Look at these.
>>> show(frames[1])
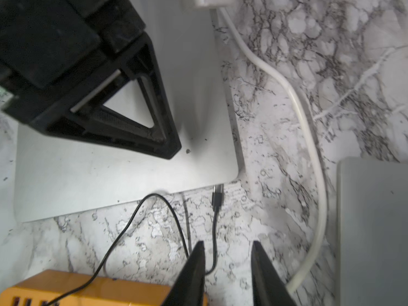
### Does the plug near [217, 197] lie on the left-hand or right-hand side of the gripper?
left

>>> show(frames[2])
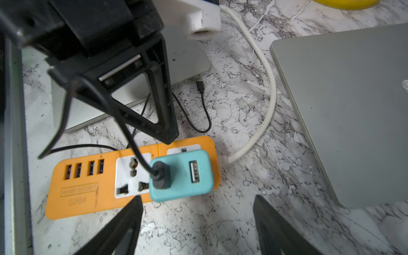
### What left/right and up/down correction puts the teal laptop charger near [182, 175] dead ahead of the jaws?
left 1.1 centimeters; up 2.0 centimeters

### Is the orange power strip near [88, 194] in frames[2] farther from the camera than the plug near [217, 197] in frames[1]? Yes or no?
no

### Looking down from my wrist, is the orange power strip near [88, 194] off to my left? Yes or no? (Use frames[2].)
yes

